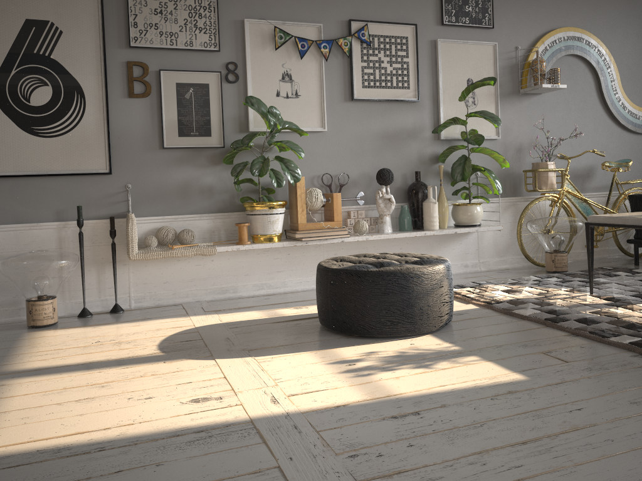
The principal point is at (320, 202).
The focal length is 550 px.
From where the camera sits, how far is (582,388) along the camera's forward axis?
6.40 feet

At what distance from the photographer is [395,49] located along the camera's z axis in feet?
14.1

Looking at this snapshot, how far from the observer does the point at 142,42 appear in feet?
12.0

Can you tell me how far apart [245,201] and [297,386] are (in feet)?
6.66

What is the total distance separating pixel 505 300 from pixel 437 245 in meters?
1.20

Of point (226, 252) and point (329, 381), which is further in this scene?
point (226, 252)

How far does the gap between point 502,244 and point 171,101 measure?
291cm

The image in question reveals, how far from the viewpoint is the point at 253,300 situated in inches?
147

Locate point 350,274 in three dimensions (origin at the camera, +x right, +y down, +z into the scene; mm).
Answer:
(145, 351, 2700)

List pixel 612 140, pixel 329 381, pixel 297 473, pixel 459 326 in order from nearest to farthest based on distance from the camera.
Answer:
pixel 297 473
pixel 329 381
pixel 459 326
pixel 612 140

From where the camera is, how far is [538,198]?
457 cm

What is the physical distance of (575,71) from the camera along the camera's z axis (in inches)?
195

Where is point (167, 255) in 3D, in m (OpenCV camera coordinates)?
(-0.95, 0.33, 3.44)

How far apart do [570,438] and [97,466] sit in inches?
52.3

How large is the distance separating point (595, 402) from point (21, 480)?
1.74 metres

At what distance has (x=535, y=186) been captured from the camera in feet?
14.8

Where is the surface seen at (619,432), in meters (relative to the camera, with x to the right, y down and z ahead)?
(0.86, 0.67, 1.60)

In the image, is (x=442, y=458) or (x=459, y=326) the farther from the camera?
(x=459, y=326)

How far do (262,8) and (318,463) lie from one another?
3.26 meters

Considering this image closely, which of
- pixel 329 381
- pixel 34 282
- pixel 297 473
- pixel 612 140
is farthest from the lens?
pixel 612 140

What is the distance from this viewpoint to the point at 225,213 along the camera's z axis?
386 cm

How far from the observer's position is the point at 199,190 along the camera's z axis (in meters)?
3.82

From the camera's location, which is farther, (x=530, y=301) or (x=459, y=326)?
(x=530, y=301)
